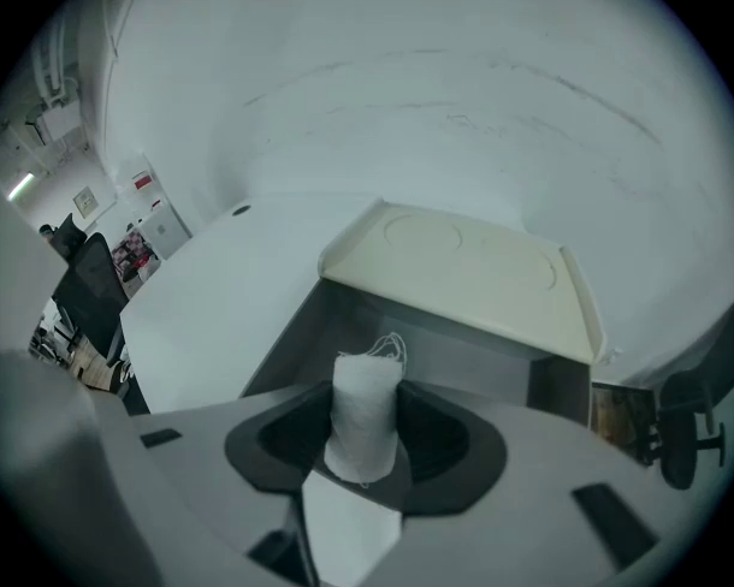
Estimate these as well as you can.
Estimate how far from the lens the open box at (342, 320) is.
(a) 8.4 centimetres
(b) 18.3 centimetres
(c) 40.2 centimetres
(d) 88.1 centimetres
(b) 18.3 centimetres
Is the point at (241, 310) more than 30 centimetres from where the picture was taken?
(a) Yes
(b) No
(b) No
how far away is the point at (292, 259) from the camera in this shot
(a) 8.0 centimetres
(b) 12.0 centimetres
(c) 18.2 centimetres
(d) 27.4 centimetres
(d) 27.4 centimetres
Which is nearest the camera out of the point at (258, 336) and the point at (480, 170)?
(a) the point at (258, 336)
(b) the point at (480, 170)
(a) the point at (258, 336)
Depth-wise, how much farther is the point at (469, 211) than the point at (232, 283)?
(a) 67.2 centimetres
(b) 18.2 centimetres
(c) 9.5 centimetres
(d) 35.0 centimetres
(c) 9.5 centimetres
What's the depth to the point at (438, 140)?
(a) 15.0 centimetres
(b) 27.4 centimetres
(b) 27.4 centimetres
